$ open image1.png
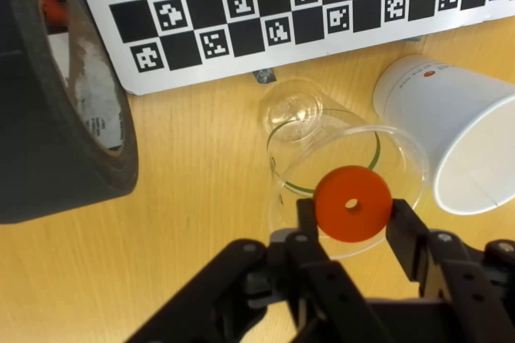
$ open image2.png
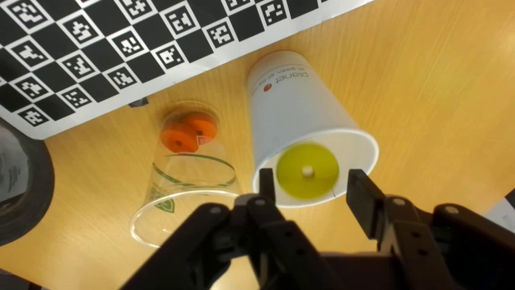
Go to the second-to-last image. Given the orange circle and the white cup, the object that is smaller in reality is the orange circle.
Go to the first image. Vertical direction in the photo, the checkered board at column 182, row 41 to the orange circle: down.
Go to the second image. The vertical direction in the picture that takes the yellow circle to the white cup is up.
